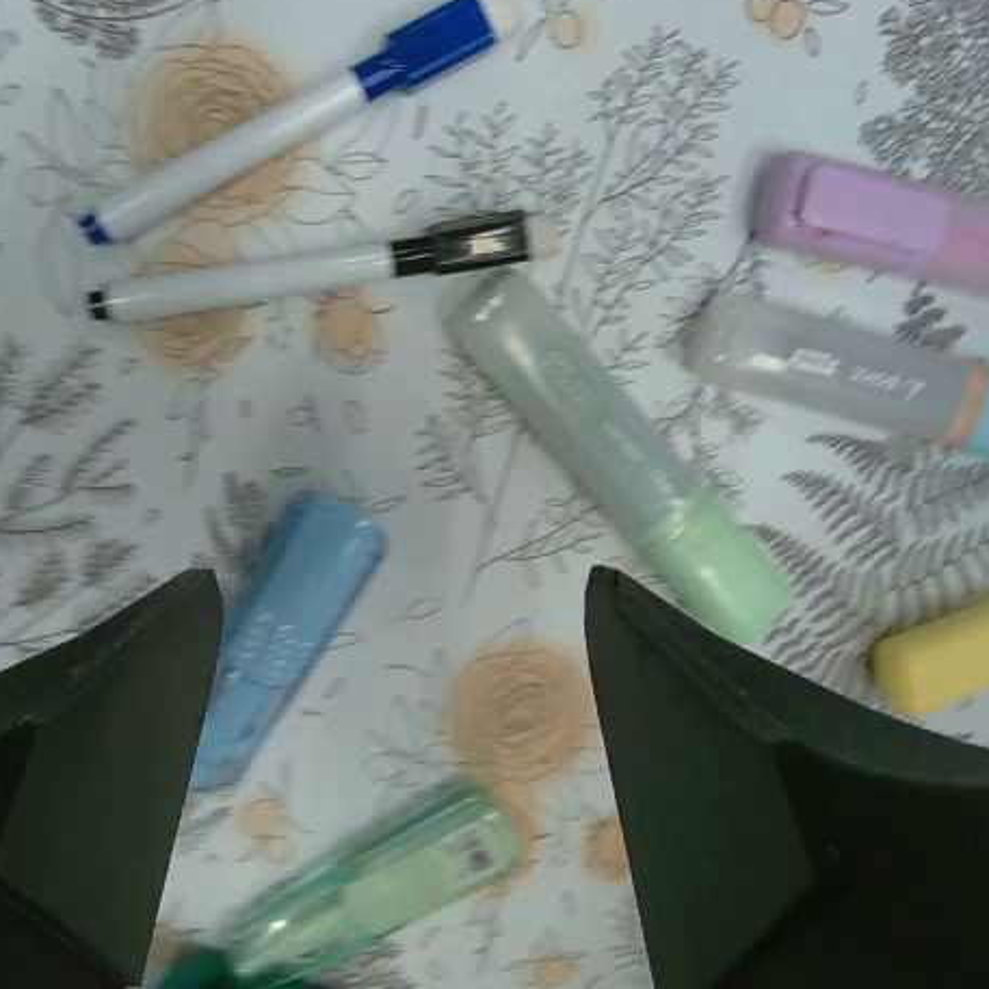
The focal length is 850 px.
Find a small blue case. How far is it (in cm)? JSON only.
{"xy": [282, 633], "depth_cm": 21.0}
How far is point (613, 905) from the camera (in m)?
0.259
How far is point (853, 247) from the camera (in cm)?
21.5
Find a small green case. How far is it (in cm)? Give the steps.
Position in the image: (375, 892)
Endpoints: (339, 844), (386, 934)
Size in the image = √((386 − 339)² + (934 − 844)²) = 102 px
Actual size ≈ 2.7 cm
Depth = focal length × actual size / size in the image = 850 × 2.7 / 102 = 22.5 cm
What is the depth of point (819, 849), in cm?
6.3
